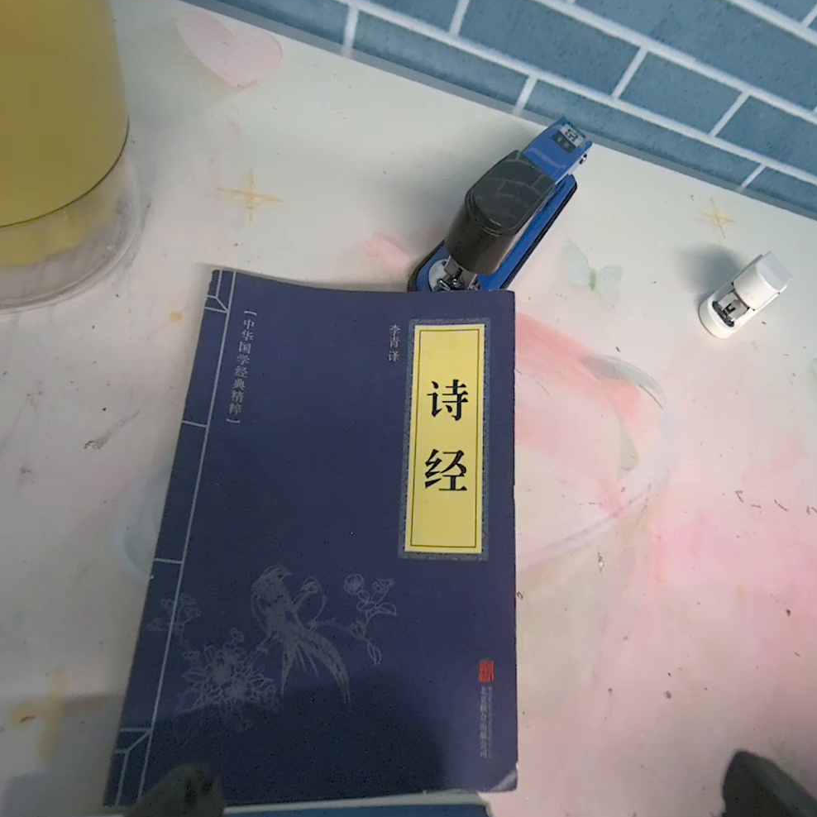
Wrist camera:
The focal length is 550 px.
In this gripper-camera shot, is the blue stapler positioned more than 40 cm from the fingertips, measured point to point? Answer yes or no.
No
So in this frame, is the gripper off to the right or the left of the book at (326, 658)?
Right
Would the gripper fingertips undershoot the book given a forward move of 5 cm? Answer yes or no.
Yes
